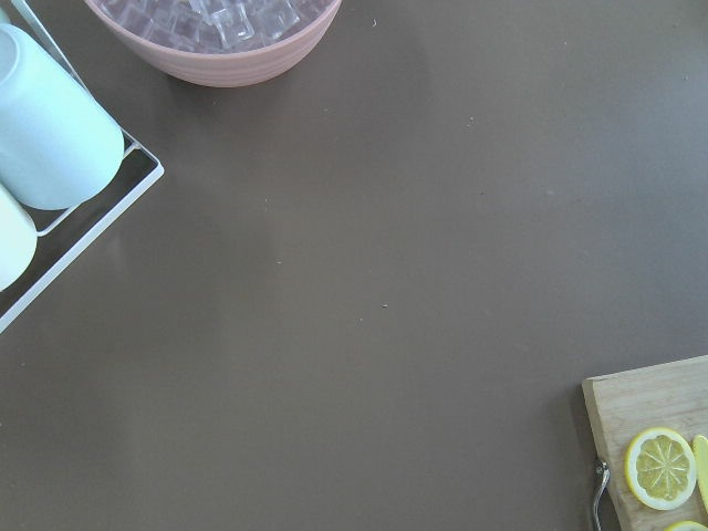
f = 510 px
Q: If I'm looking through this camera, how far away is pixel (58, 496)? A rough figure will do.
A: Somewhere near 14 inches.
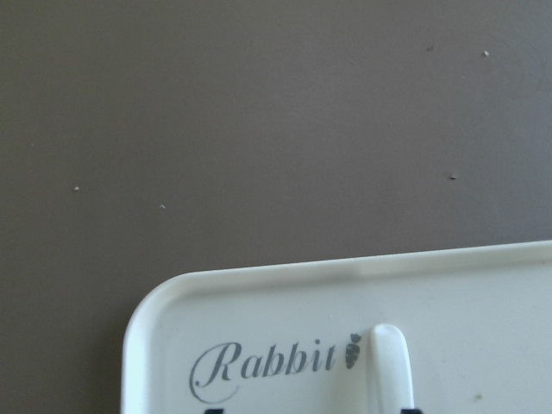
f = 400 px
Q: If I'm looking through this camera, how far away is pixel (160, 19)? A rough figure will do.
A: Somewhere near 11 inches.
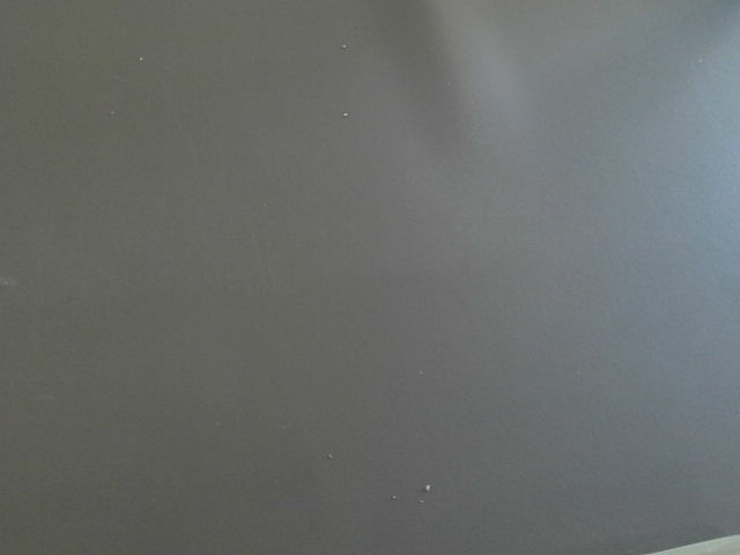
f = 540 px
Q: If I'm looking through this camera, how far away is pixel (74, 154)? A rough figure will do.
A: Somewhere near 11 inches.
